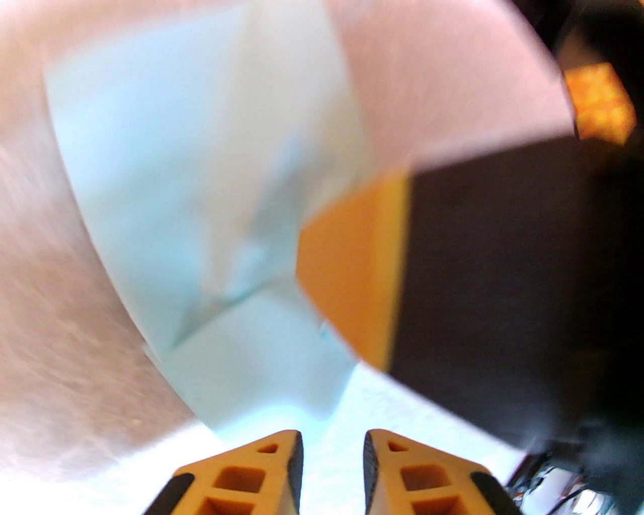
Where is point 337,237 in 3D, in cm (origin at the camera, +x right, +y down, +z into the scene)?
(0.3, -0.7, 6.8)

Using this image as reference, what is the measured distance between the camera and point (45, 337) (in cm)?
7.8

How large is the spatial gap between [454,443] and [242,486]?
166 millimetres

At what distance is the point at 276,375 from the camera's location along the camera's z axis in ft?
0.401

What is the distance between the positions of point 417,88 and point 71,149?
0.165 meters

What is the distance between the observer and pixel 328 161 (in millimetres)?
131

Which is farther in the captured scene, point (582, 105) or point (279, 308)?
point (582, 105)

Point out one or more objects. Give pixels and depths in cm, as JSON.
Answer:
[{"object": "paper", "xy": [200, 200], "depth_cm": 10.6}]

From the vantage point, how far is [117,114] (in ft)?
0.288

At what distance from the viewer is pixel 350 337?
61 mm

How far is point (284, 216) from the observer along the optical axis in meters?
0.122

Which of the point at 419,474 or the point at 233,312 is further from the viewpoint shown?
the point at 233,312

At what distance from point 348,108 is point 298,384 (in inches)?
4.62

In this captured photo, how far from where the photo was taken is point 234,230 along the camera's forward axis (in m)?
0.113

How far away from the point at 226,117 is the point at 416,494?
0.413 feet

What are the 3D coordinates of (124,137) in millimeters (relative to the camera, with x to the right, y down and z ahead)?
(-66, -44, 90)

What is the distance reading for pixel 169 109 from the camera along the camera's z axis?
0.097 metres
